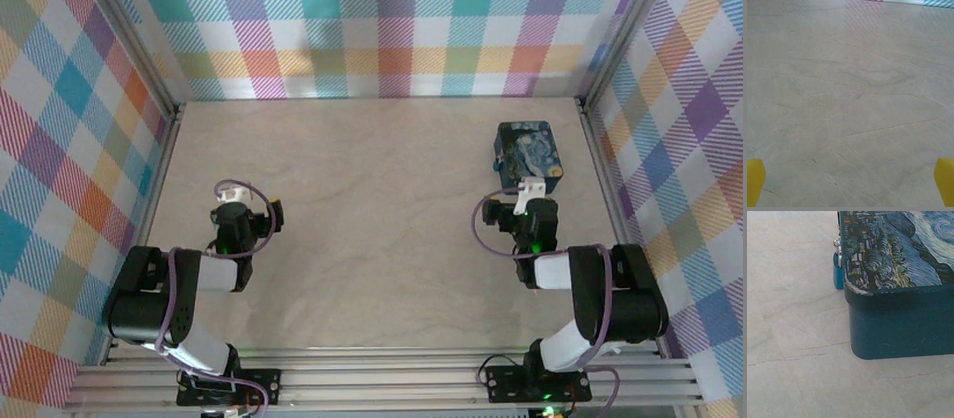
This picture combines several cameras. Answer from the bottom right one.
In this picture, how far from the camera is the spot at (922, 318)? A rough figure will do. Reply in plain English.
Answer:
Maybe 141mm.
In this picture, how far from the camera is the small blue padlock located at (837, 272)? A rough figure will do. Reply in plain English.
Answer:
Maybe 214mm.
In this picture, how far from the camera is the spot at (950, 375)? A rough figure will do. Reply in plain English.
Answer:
Maybe 170mm.
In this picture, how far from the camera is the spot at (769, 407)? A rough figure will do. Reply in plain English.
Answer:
Maybe 160mm.
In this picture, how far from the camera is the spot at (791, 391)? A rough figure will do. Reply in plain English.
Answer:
Maybe 166mm.
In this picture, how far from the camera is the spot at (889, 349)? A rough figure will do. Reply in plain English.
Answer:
Maybe 168mm.
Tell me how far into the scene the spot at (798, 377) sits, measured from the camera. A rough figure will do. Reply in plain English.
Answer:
It's 173mm away.
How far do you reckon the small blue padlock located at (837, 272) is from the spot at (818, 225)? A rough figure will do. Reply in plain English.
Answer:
Close to 110mm.
